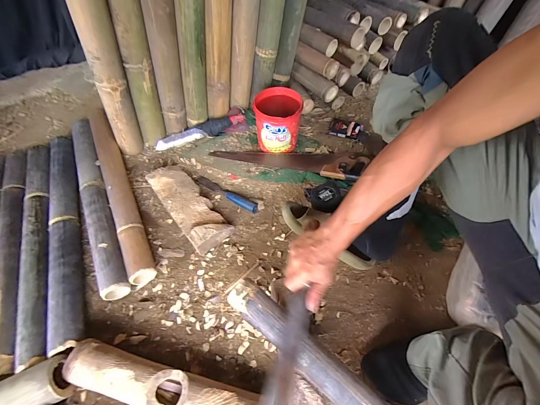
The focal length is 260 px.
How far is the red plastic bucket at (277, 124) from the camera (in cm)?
80.6
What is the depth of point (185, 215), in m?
0.67
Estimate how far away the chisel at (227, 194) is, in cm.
75.0
